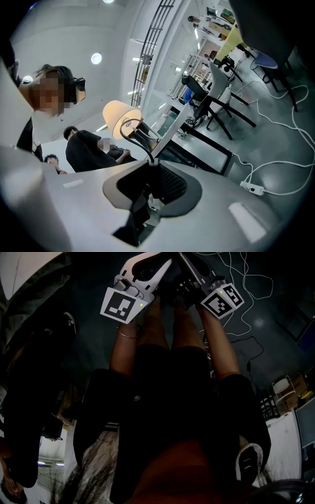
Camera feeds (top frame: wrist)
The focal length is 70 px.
Q: How much distance separates the camera from point (163, 123)?
A: 0.72 m
Q: Distance of point (211, 132) from the lens?
A: 1.18 m
Q: Tell me how far into the scene point (205, 67) sits, measured from the camera.
A: 2.11 m
Q: What's the depth to point (97, 68)?
A: 2.79 m
Q: What is the direct line distance between point (154, 92) and point (97, 68)?
A: 3.47 m
Q: What is the distance between the camera and point (154, 92)?
A: 3.41 m
Q: How far is it from point (100, 64) over to point (211, 132)?
A: 5.48 m
Q: Determine the distance from point (205, 67) to point (163, 123).
A: 3.14 m
